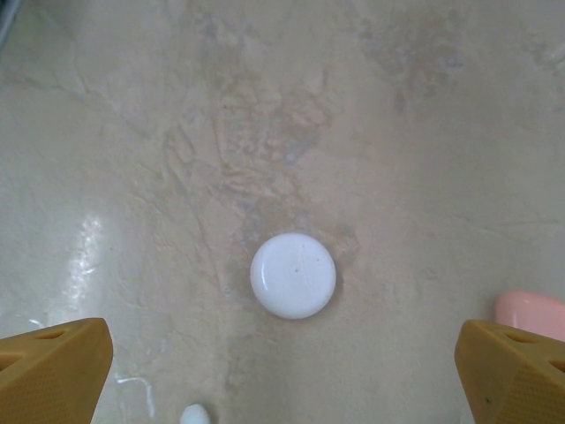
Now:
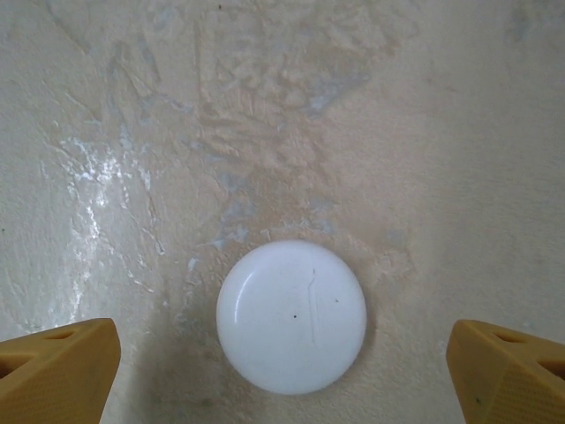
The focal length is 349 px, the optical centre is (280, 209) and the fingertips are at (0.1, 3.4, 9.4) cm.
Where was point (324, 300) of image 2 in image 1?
[311, 261]
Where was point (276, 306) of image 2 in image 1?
[285, 266]
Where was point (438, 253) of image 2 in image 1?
[373, 235]
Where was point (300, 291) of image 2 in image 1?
[297, 256]
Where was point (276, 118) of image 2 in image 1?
[268, 168]
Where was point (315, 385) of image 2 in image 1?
[312, 310]
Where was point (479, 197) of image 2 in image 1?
[391, 202]
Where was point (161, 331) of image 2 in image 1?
[215, 298]
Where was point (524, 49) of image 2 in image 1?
[405, 116]
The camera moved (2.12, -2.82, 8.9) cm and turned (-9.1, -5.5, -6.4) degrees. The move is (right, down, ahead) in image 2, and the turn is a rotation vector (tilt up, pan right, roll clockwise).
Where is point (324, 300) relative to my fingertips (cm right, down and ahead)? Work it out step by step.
In image 1: (311, 261)
Lens distortion: small
With the camera's turn undone = (311, 261) rotated by (9.1, 5.5, 6.4) degrees = (342, 211)
Disparity in y = 211 − 300 = -89 px
Pixels from centre = 211 − 209 = 2 px
Depth = (focal length × move down − pixels from centre × move ahead) ÷ disparity = (349 × (-2.82) − 2 × 8.9) ÷ (-89) = (-984.18 − 17.8) ÷ (-89) = -1001.98 ÷ (-89) = 11.3 cm
Right of the camera = (x − centre x) × depth ÷ focal length = (324 − 280) × 11.3 ÷ 349 = 1.4 cm
Down from the camera = (y − centre y) × depth ÷ focal length = (300 − 209) × 11.3 ÷ 349 = 2.9 cm
From the fingertips = (right, down, depth) − fingertips = (1.4, 2.9, 11.3) − (0.1, 3.4, 9.4) = (1.3, -0.5, 1.9) cm
Between the fingers? no
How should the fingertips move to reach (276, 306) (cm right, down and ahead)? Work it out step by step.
In image 1: (285, 266)
Lens distortion: small
With the camera's turn undone = (285, 266) rotated by (9.1, 5.5, 6.4) degrees = (315, 212)
Disparity in y = 212 − 306 = -94 px
Pixels from centre = 212 − 209 = 3 px
Depth = (focal length × move down − pixels from centre × move ahead) ÷ disparity = (349 × (-2.82) − 3 × 8.9) ÷ (-94) = (-984.18 − 26.7) ÷ (-94) = -1010.88 ÷ (-94) = 10.8 cm
Right of the camera = (x − centre x) × depth ÷ focal length = (276 − 280) × 10.8 ÷ 349 = -0.1 cm
Down from the camera = (y − centre y) × depth ÷ focal length = (306 − 209) × 10.8 ÷ 349 = 3.0 cm
From the fingertips = (right, down, depth) − fingertips = (-0.1, 3.0, 10.8) − (0.1, 3.4, 9.4) = (-0.2, -0.4, 1.4) cm
Between the fingers? maybe
